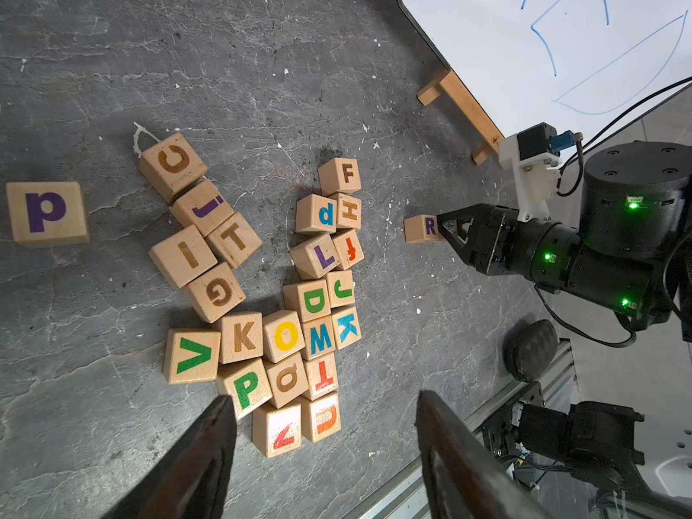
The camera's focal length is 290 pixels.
Are my fingertips within 36 centimeters of the grey stone slab at (51, 413)? Answer: Yes
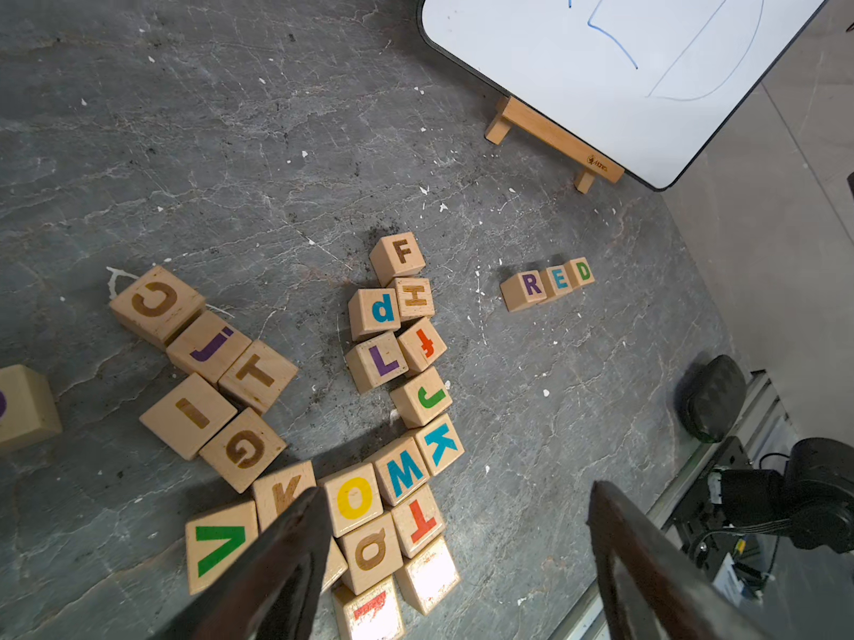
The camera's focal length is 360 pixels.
Are my fingertips within 10 centimeters of the grey stone slab at (169, 174)? Answer: No
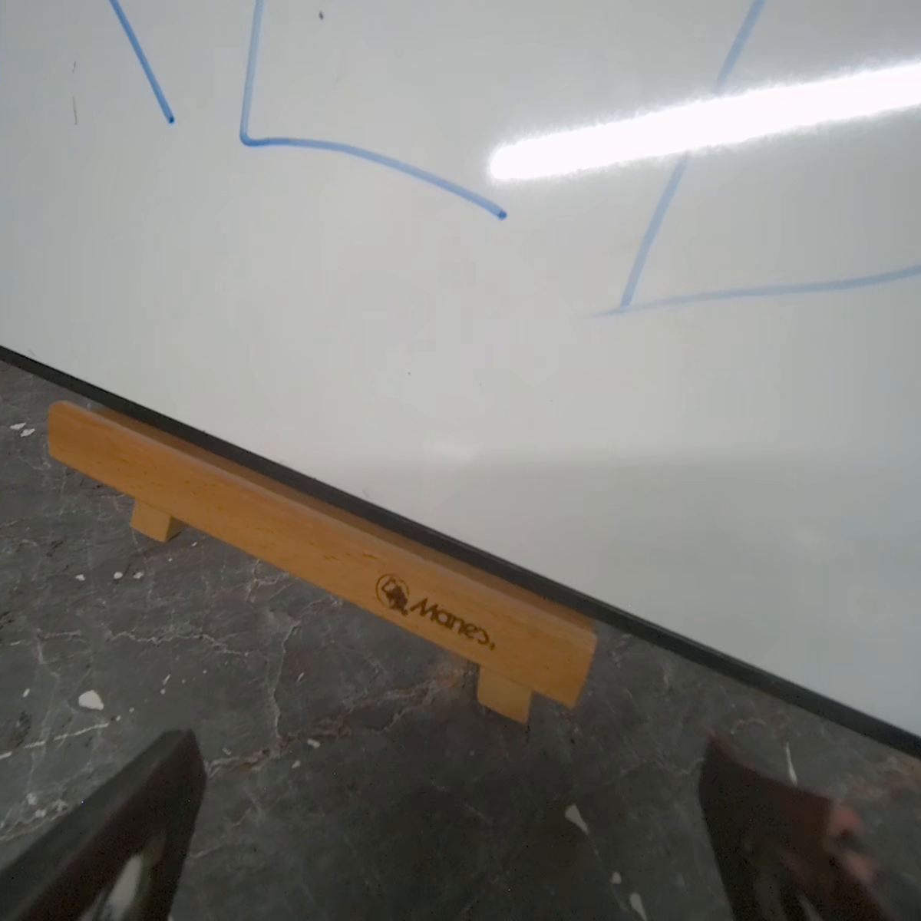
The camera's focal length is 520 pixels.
Are my fingertips within 5.2 centimeters of the whiteboard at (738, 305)? Answer: No
